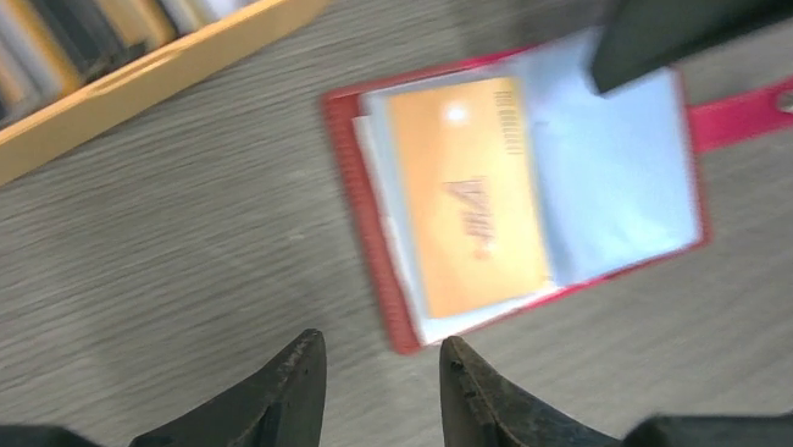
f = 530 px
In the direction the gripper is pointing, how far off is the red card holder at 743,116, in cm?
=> roughly 13 centimeters
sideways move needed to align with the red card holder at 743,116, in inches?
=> right by 6 inches
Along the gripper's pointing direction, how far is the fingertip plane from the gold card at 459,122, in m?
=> roughly 0.09 meters
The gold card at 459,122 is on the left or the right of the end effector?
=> right
